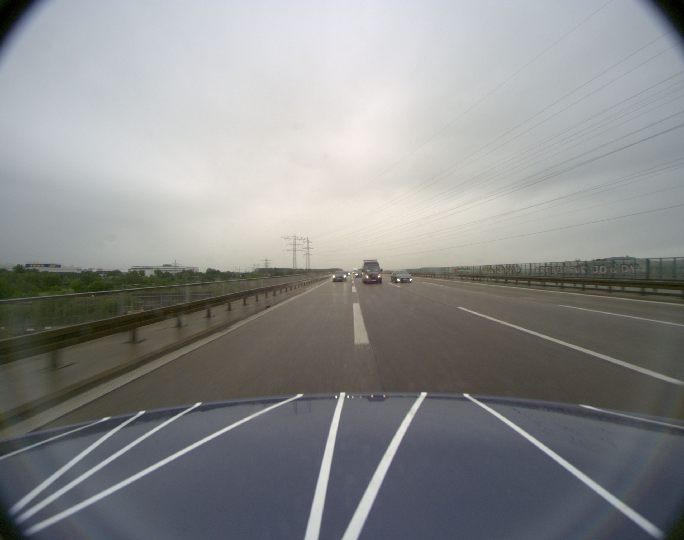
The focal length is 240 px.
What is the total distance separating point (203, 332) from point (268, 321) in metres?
2.15

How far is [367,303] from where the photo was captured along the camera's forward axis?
37.6 feet

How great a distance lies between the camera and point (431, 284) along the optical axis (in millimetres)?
22134

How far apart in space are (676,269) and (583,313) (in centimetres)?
3065

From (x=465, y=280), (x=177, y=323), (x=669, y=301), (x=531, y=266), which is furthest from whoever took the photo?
(x=531, y=266)

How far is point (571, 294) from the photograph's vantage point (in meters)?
12.8

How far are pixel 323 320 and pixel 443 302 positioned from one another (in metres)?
6.21

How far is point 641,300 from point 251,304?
1665 centimetres

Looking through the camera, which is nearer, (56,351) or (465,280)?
(56,351)

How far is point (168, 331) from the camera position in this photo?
6.49m

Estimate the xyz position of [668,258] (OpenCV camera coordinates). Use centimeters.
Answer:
(3388, -151, 2502)

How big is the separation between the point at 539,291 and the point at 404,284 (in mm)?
10286

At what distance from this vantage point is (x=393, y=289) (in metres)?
18.7

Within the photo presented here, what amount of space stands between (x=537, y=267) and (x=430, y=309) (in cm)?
4519

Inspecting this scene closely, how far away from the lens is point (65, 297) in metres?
77.5

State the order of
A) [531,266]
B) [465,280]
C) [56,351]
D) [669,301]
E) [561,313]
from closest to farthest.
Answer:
[56,351]
[561,313]
[669,301]
[465,280]
[531,266]

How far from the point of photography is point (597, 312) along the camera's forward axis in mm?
7840

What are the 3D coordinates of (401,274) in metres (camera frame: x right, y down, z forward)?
(7.02, 0.21, 29.00)

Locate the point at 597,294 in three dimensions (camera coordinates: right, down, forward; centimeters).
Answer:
(1272, 108, 1203)

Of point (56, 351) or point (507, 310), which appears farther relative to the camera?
point (507, 310)

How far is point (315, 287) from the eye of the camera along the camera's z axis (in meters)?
22.8

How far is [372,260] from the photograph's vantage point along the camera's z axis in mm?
33051

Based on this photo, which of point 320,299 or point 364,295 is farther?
point 364,295
